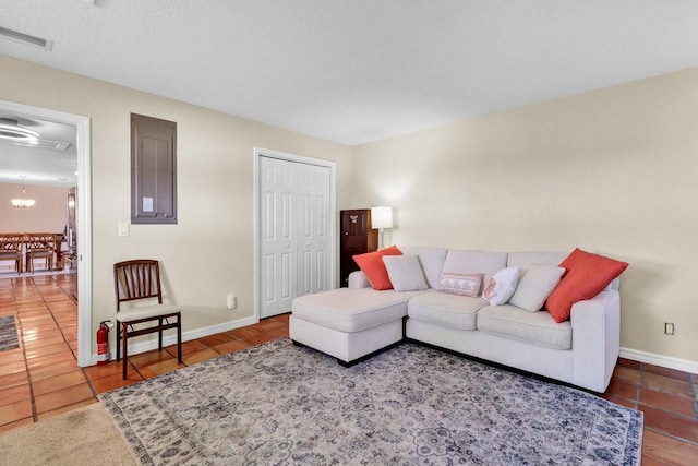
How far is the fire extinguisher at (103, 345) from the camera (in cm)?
279.9
